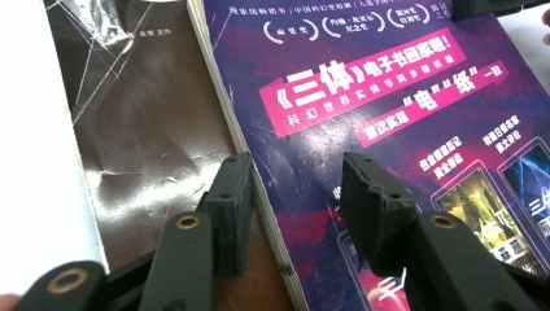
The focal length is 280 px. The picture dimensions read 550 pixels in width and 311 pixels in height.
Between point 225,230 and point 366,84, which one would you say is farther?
point 366,84

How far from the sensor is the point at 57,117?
11.1cm

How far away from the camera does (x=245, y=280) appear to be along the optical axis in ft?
0.350

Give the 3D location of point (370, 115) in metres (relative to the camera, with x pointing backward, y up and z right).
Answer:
(-0.142, 0.020, 0.048)

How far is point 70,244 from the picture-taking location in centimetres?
9.6

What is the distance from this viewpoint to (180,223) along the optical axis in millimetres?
68

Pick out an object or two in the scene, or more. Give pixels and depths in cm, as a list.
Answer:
- creased cover (149, 122): 11.3 cm

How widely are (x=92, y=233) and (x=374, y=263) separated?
0.095 m

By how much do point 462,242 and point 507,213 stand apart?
0.127 m

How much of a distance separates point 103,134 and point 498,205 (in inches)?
7.72

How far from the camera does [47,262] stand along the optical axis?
93 millimetres

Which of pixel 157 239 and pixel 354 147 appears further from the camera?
pixel 354 147

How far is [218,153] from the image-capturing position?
11.7 cm

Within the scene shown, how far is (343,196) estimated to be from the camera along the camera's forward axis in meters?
0.099

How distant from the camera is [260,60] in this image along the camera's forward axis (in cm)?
12.6

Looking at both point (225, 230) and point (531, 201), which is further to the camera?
point (531, 201)

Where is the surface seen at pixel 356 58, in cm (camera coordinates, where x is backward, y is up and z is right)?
(-15.6, 5.4, 4.6)
